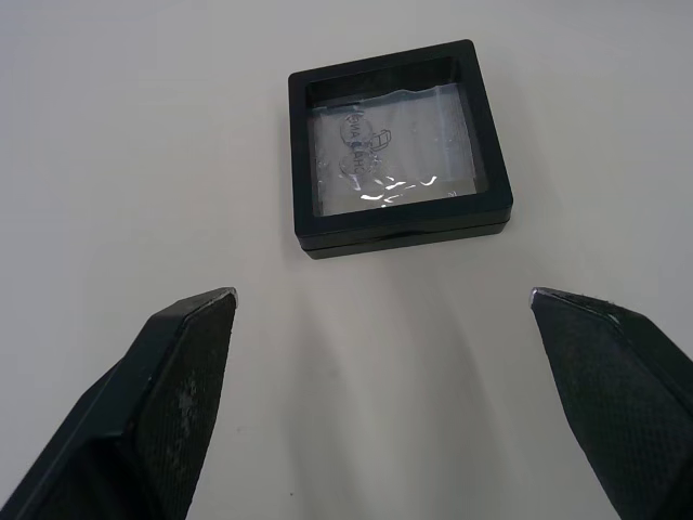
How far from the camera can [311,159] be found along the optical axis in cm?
14.7

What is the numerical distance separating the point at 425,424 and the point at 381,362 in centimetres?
2.2

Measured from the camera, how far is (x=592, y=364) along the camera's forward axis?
7.6cm

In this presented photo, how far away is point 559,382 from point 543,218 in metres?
0.07

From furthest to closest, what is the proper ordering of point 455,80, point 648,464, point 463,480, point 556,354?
point 455,80 → point 463,480 → point 556,354 → point 648,464

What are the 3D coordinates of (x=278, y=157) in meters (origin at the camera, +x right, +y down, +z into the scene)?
(-0.027, -0.040, 0.170)

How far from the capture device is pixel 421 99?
16.0 centimetres

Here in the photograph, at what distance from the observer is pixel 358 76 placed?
0.515 feet

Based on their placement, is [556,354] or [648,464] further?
[556,354]

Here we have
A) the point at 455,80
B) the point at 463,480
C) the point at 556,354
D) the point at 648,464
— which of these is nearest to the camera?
the point at 648,464

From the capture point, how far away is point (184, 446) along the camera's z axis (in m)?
0.07

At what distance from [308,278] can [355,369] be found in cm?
3.5

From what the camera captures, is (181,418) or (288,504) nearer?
(181,418)

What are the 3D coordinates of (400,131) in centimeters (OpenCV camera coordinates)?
(2.0, -4.8, 16.2)

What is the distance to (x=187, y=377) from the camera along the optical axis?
0.231 ft

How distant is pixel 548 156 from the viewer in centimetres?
15.0

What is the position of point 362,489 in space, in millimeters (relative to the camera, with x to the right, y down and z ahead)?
(4, 66, 122)

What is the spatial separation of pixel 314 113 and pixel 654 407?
0.462 feet

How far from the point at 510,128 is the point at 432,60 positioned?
0.04 meters

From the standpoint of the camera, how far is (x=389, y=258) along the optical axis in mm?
147

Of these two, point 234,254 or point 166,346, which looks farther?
point 234,254

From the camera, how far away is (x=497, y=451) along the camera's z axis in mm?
118

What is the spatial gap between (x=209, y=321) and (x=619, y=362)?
0.07m
